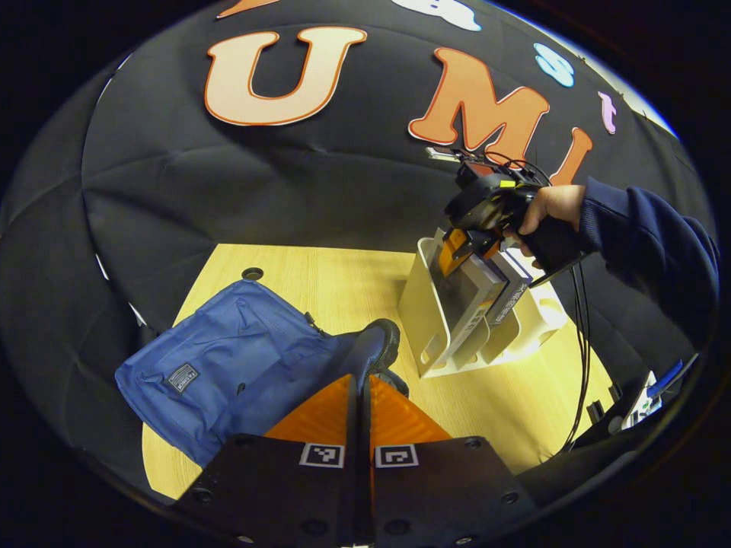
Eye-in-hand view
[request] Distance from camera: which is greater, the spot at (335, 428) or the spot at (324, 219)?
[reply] the spot at (324, 219)
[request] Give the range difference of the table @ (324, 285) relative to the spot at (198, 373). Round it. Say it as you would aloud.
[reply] thirty-four centimetres
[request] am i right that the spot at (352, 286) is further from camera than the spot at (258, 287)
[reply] yes
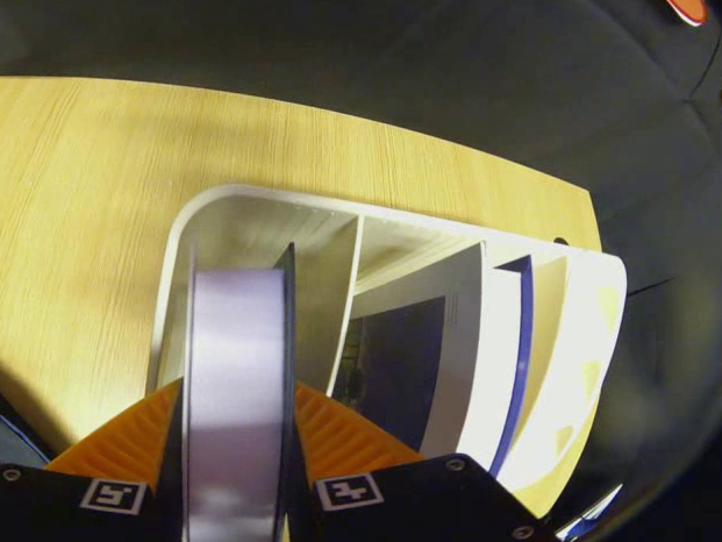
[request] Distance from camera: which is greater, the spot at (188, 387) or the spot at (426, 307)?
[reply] the spot at (426, 307)
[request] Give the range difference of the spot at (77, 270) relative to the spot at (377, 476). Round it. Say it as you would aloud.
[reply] seventeen centimetres
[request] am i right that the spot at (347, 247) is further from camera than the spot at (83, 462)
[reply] yes
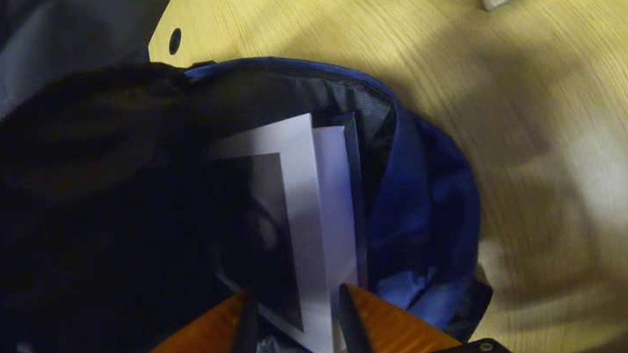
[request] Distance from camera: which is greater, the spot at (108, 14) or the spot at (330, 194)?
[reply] the spot at (108, 14)
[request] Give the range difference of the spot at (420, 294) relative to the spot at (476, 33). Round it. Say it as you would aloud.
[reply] three centimetres
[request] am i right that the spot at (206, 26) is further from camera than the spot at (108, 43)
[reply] no
